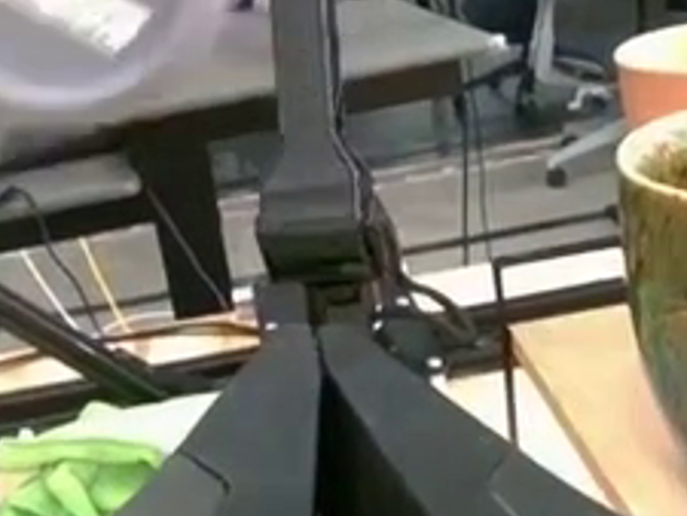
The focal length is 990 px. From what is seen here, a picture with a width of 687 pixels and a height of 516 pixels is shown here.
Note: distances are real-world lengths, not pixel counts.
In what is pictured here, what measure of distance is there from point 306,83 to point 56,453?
0.306 metres

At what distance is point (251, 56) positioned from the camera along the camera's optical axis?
1300 mm

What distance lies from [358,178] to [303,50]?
0.097 meters

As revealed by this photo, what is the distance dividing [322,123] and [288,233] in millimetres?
79

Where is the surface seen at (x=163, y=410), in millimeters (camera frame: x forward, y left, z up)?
(711, 131, -109)

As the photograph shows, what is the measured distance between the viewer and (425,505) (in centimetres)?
6.8

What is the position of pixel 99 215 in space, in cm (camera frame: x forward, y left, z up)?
(122.6, 31.1, 5.4)

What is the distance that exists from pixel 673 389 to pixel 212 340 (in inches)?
23.67

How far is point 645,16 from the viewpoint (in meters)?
2.864

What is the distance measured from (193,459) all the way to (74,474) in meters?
0.603

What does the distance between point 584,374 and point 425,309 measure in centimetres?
36.3

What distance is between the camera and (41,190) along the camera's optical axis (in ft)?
4.100

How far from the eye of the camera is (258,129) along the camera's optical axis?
119.3 centimetres

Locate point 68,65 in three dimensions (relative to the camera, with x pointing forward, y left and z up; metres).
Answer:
(0.198, 0.057, 0.040)

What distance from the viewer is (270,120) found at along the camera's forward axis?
1.187 meters

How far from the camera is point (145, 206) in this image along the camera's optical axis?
1.243 meters

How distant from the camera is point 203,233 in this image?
48.78 inches

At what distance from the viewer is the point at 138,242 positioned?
1277 mm

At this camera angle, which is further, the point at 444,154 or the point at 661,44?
the point at 444,154
